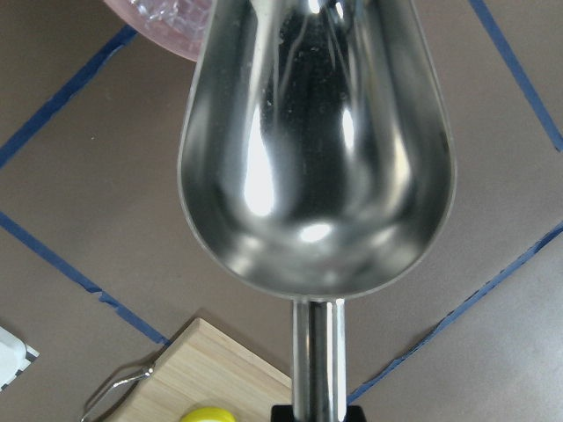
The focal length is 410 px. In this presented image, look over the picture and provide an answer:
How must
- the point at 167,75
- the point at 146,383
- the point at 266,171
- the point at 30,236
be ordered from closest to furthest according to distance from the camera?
the point at 266,171 → the point at 167,75 → the point at 30,236 → the point at 146,383

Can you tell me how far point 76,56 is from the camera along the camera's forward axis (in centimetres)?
29.4

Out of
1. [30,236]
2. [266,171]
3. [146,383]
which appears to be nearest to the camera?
[266,171]

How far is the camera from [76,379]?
37.5 centimetres

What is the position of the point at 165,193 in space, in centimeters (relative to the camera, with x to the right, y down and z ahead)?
(-9.6, -1.3, 33.6)

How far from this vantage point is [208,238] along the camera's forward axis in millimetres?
117

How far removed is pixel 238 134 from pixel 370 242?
1.78 inches

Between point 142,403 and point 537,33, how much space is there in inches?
18.87

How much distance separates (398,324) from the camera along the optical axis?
41.7 cm

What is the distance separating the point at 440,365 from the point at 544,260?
6.13 inches

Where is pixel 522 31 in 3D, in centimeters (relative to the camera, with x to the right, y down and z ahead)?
(20.2, -15.0, 34.1)

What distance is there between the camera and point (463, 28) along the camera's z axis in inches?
13.08

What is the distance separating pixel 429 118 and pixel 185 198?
76 mm

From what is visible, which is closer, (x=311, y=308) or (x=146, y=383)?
(x=311, y=308)

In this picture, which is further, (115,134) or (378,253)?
(115,134)

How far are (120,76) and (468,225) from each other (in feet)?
1.094

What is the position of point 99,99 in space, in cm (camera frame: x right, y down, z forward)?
(-13.7, -8.3, 30.6)

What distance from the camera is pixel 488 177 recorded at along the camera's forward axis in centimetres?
38.0

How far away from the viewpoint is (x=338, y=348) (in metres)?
0.111

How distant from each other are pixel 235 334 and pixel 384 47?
333 millimetres

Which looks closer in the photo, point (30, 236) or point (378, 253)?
point (378, 253)

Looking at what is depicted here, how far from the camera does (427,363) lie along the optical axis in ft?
1.440

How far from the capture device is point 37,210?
1.060ft
